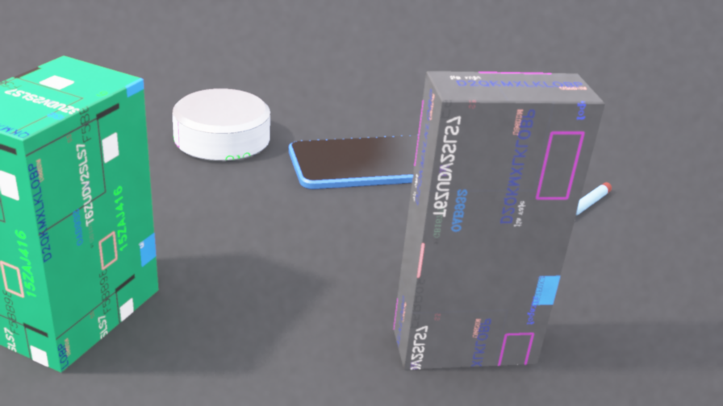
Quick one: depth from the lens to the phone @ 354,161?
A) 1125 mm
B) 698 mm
B) 698 mm
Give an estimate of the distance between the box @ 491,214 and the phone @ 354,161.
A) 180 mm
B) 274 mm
B) 274 mm
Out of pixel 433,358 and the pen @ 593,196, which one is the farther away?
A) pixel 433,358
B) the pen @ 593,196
B) the pen @ 593,196
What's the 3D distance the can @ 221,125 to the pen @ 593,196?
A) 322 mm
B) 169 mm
A) 322 mm
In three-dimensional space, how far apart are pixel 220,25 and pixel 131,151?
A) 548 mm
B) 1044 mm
A) 548 mm
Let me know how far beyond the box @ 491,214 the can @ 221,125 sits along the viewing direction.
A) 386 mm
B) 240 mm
B) 240 mm
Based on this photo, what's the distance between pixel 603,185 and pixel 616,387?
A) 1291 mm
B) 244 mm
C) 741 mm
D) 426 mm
B) 244 mm
